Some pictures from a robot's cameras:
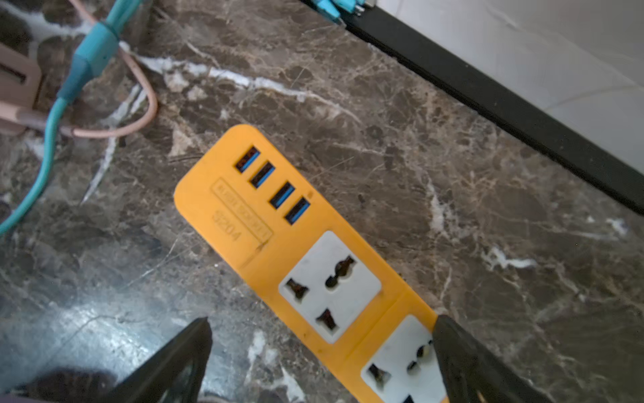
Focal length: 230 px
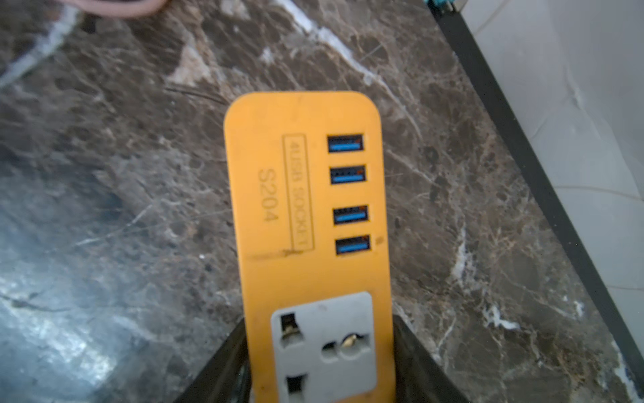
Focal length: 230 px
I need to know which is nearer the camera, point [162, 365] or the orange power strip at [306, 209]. The orange power strip at [306, 209].
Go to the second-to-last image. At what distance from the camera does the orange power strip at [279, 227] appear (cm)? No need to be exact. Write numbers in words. Ten centimetres.
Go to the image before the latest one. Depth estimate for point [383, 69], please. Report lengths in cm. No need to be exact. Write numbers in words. Fourteen centimetres.
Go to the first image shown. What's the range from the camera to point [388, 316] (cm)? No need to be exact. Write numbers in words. Ten centimetres.
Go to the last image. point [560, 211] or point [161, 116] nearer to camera Point [161, 116].
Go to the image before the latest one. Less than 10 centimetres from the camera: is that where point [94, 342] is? Nope.
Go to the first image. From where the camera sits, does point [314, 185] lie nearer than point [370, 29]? Yep.
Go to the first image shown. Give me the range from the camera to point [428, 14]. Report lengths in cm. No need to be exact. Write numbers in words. Fifteen centimetres.
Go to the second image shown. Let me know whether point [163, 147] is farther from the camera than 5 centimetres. Yep.
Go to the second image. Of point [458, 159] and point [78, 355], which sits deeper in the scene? Point [458, 159].
